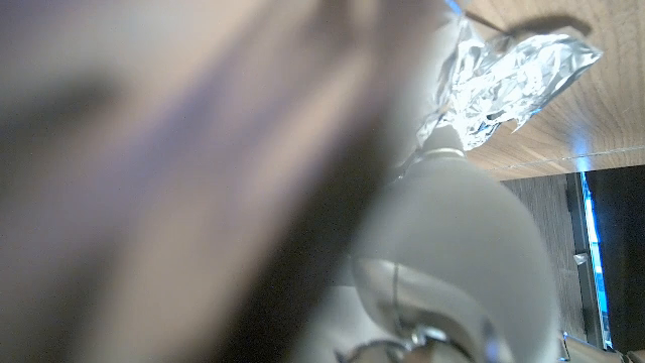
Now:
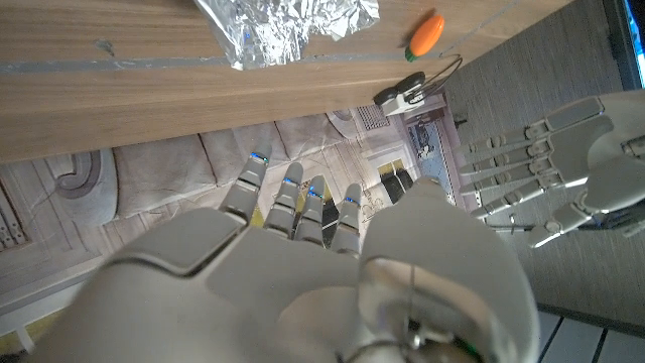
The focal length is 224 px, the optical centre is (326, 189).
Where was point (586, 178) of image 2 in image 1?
out of view
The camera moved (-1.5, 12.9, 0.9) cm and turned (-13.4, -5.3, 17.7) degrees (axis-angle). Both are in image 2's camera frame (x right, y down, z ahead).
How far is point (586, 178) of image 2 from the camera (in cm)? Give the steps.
Same point in image 1: out of view, so can't triangulate
Estimated depth ≈ 25.4 cm
